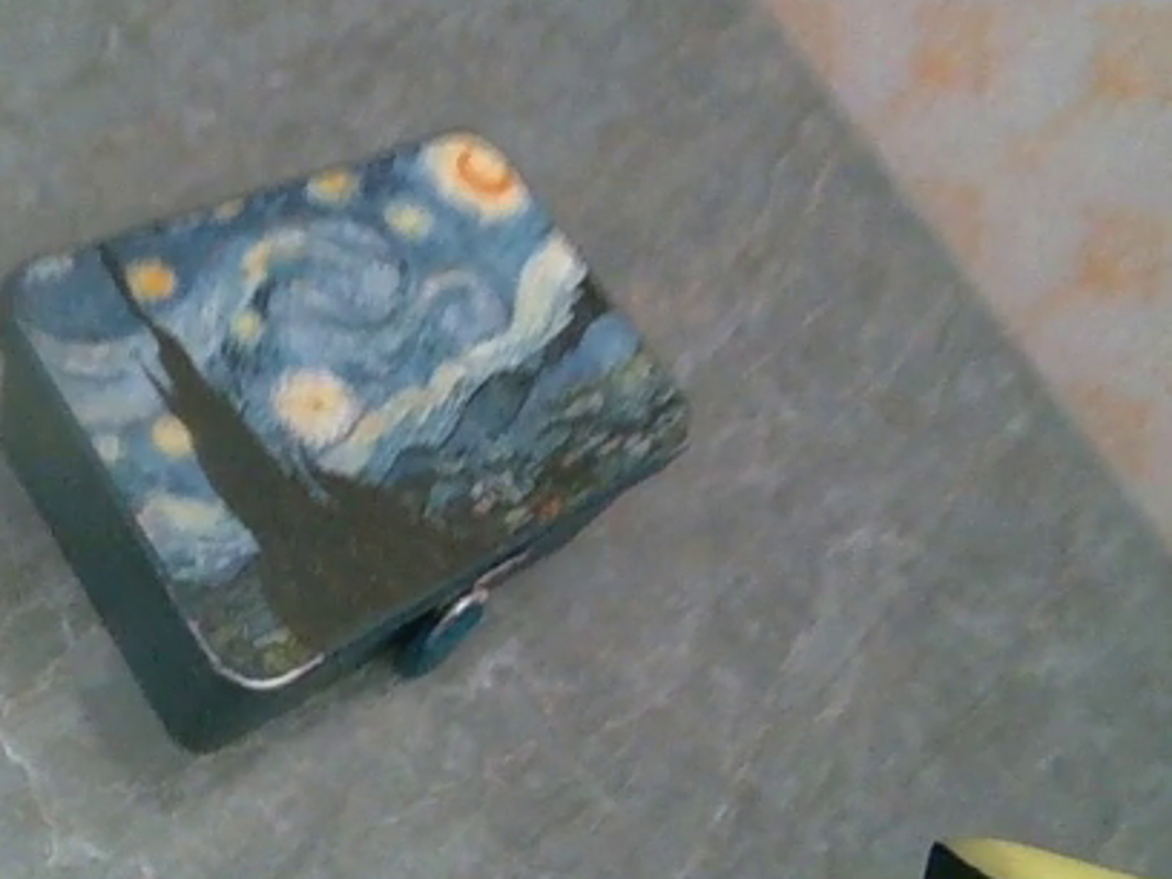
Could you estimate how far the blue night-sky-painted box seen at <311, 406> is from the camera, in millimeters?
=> 303 millimeters
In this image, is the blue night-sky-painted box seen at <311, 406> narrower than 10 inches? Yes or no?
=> yes
